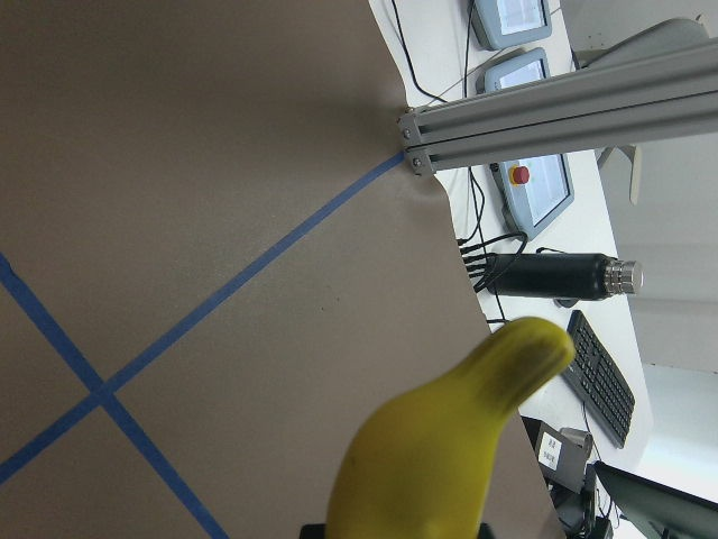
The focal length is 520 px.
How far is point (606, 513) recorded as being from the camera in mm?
1236

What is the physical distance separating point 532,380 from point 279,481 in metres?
0.361

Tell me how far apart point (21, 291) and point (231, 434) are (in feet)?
0.615

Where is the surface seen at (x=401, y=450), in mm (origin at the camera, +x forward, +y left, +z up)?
(141, -11, -48)

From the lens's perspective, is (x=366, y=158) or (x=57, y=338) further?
(x=366, y=158)

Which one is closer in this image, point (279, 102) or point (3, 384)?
point (3, 384)

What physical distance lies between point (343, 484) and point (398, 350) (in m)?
0.414

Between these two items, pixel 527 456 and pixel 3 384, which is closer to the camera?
pixel 3 384

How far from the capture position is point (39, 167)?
0.319 metres

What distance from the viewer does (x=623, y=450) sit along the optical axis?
1.365 metres

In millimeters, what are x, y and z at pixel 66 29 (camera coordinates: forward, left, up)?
(327, 185, 153)

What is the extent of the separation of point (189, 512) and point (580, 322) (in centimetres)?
94.2

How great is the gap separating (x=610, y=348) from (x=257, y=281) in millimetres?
1130

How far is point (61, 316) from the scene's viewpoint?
1.080ft

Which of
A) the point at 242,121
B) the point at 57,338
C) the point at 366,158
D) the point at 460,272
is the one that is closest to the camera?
the point at 57,338

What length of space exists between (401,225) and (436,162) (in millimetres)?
75

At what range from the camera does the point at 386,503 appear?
139mm

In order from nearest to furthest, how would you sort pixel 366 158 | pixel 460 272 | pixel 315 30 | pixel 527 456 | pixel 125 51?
pixel 125 51, pixel 315 30, pixel 366 158, pixel 460 272, pixel 527 456

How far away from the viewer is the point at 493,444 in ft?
0.482

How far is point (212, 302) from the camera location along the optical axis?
15.90 inches

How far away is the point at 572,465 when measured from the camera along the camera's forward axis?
3.178 feet

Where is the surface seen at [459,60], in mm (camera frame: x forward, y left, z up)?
(807, -155, 328)

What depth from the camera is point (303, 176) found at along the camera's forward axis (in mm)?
462
